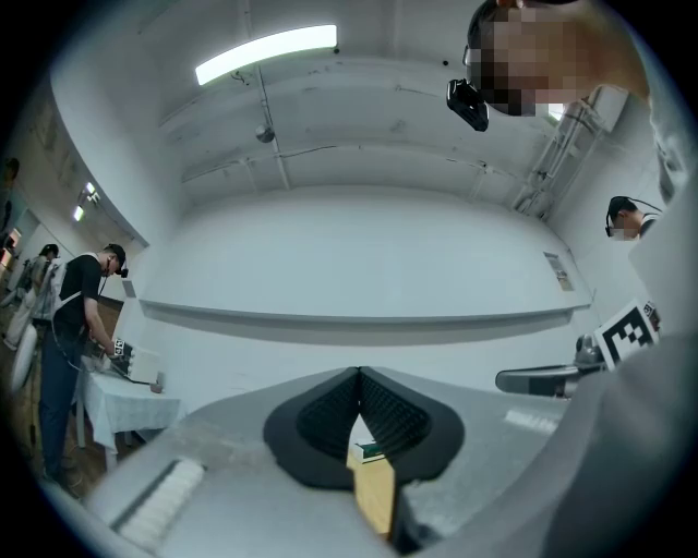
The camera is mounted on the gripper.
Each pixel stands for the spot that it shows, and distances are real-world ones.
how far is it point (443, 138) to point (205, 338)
about 2.963 m
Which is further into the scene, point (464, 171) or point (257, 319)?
point (464, 171)
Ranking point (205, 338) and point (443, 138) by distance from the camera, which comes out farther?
point (443, 138)
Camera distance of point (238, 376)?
about 0.887 m
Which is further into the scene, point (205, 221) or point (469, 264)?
point (205, 221)
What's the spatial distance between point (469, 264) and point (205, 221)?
about 2.797 m
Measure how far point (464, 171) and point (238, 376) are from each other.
about 2.797 m
